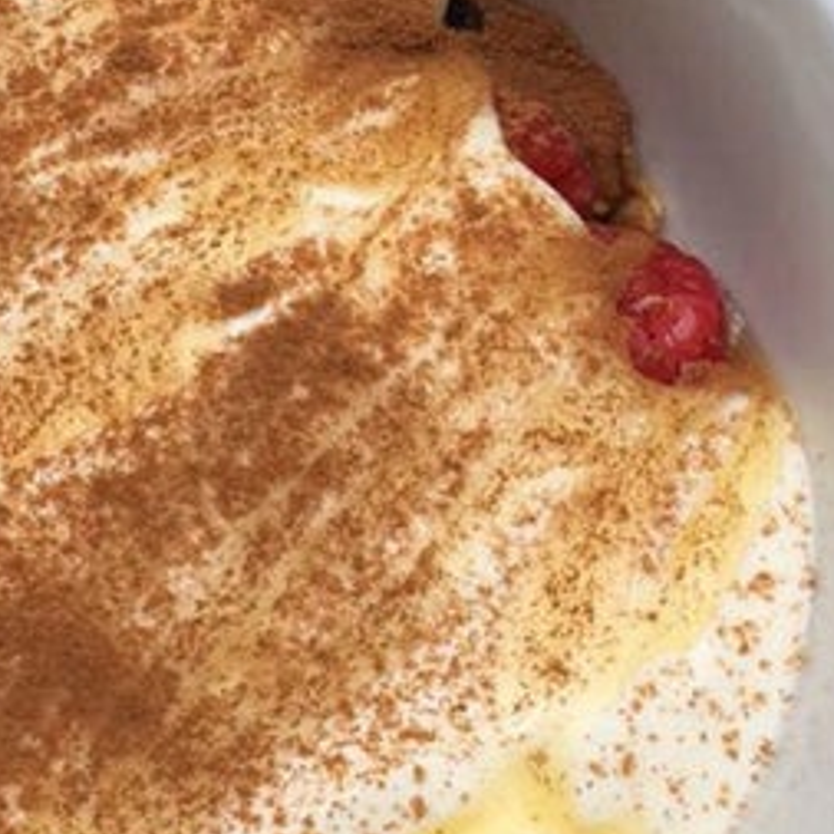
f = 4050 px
**Along the viewing direction, how far away is the raspberry near (674,314)?**
17.6 in.

